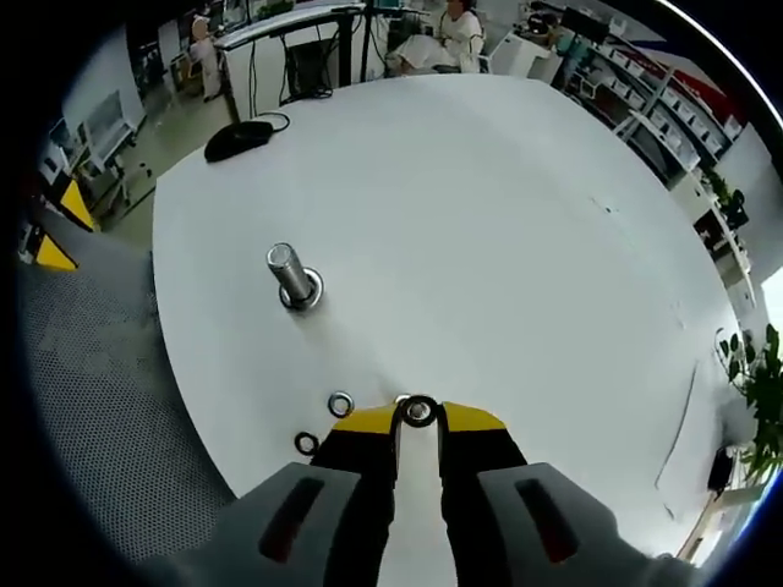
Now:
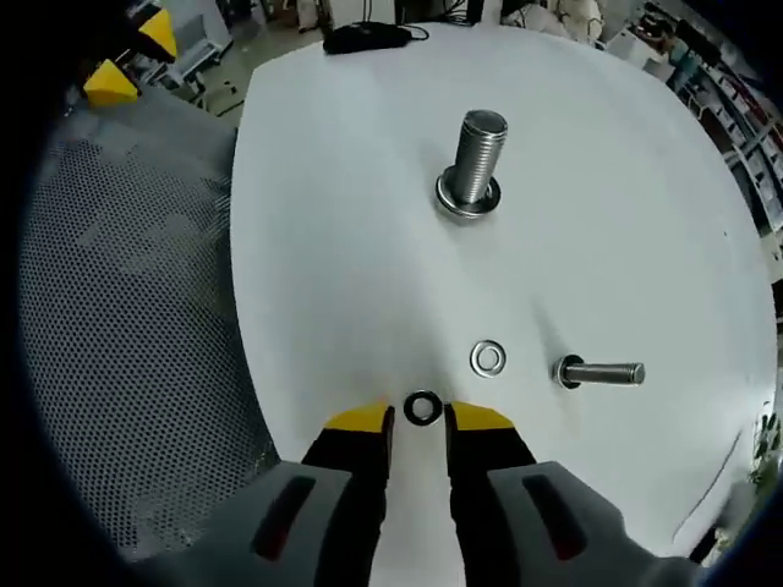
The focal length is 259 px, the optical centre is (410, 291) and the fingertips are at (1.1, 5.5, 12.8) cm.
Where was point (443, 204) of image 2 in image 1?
[286, 305]
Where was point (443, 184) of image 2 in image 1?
[283, 290]
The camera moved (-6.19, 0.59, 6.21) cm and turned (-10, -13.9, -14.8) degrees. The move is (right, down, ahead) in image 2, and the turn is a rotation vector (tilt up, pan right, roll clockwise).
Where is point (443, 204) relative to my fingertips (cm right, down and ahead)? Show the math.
Match in image 1: (286, 305)
Lens distortion: too large to triangulate
Estimated depth ~ 13.5 cm
Right of the camera ~ 1.8 cm
Down from the camera ~ -4.7 cm
From the fingertips = (right, down, depth) - fingertips = (1.8, -4.7, 13.5) - (1.1, 5.5, 12.8) = (0.7, -10.2, 0.7) cm
Would closing now pinch that exact spot? no
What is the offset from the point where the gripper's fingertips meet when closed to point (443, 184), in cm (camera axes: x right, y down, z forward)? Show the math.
Match in image 1: (283, 290)
Lens distortion: too large to triangulate
Estimated depth ~ 13.4 cm
Right of the camera ~ 1.8 cm
Down from the camera ~ -6.0 cm
From the fingertips = (right, down, depth) - fingertips = (1.8, -6.0, 13.4) - (1.1, 5.5, 12.8) = (0.7, -11.5, 0.6) cm
Would closing now pinch that exact spot? no
